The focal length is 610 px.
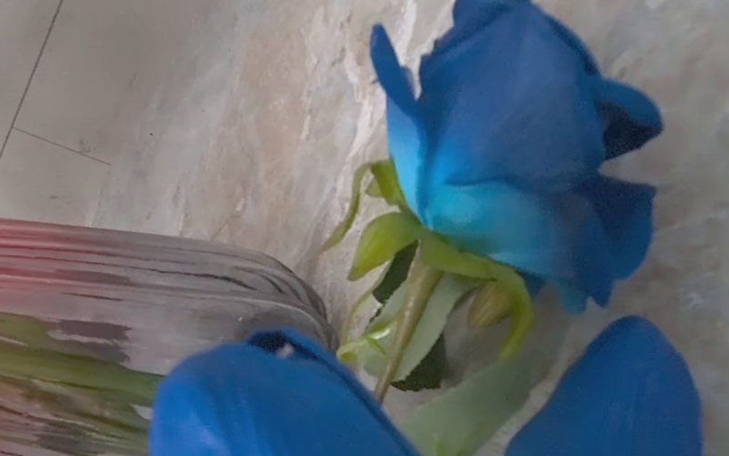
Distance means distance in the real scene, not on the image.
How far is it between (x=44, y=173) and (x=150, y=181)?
117mm

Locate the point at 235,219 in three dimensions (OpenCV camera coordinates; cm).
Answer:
(-6.8, -0.3, 30.9)

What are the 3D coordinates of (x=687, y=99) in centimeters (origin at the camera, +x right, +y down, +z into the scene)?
(7.5, -2.7, 15.1)

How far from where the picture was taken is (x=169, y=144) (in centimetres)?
40.1

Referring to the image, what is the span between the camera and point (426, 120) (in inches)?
4.83

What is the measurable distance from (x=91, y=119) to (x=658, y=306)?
1.368ft

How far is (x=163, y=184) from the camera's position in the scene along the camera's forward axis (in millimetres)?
392

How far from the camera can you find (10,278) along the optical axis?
159mm

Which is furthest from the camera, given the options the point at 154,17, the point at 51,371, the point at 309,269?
the point at 154,17

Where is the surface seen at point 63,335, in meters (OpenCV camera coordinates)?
(-0.084, 0.028, 0.161)

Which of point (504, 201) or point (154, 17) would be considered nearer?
point (504, 201)

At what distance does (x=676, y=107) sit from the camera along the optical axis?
0.153 m

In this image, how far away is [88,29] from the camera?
40.7 cm

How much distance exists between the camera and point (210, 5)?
0.404 metres

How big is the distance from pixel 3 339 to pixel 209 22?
0.286m

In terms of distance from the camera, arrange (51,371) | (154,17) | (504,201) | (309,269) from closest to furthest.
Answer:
(504,201) < (51,371) < (309,269) < (154,17)

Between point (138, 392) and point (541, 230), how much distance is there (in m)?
0.117

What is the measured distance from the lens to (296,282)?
22.4 cm

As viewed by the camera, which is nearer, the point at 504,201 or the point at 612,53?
the point at 504,201

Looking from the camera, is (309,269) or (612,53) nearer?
(612,53)

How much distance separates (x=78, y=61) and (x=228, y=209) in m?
0.190

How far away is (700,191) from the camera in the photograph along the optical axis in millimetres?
143

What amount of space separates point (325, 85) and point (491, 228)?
16.8 centimetres
